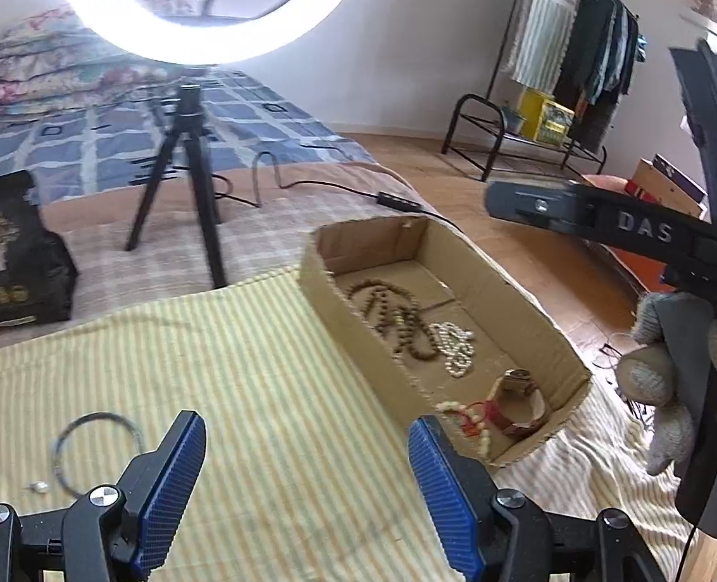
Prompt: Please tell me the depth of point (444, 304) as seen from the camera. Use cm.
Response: Around 41.6 centimeters.

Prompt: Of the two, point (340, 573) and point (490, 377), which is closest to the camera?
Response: Point (340, 573) is nearer the lens.

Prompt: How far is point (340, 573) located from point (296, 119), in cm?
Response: It's about 95.4 centimeters.

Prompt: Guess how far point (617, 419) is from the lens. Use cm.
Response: It's 36.2 centimeters away.

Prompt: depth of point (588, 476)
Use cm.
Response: 28.8 centimeters, roughly.

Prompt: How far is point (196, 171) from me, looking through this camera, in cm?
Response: Point (196, 171) sits about 32.1 centimeters away.

